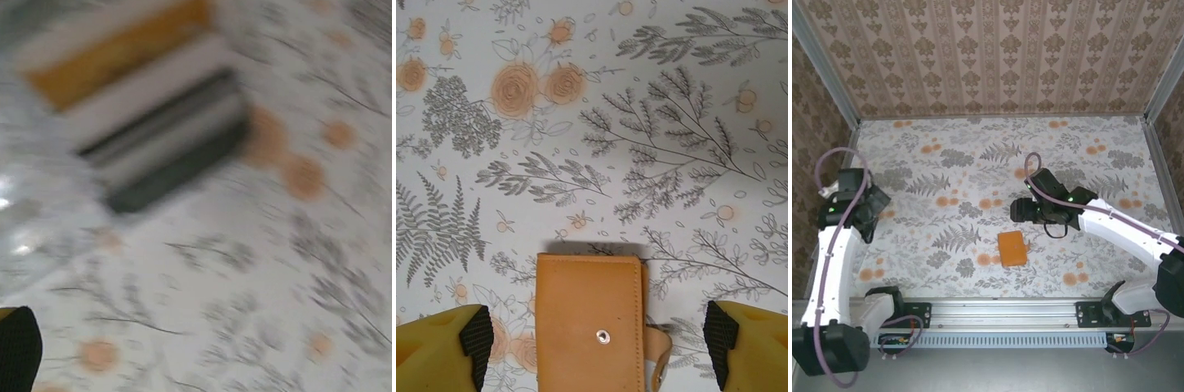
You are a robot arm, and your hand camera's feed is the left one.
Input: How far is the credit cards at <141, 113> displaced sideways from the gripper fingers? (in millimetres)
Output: For the fingers to line up with the credit cards at <141, 113>, the hand should shift 49 millimetres left.
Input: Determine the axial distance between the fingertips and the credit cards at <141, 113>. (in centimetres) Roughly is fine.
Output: The fingertips would draw even with the credit cards at <141, 113> after a forward move of 13 centimetres.
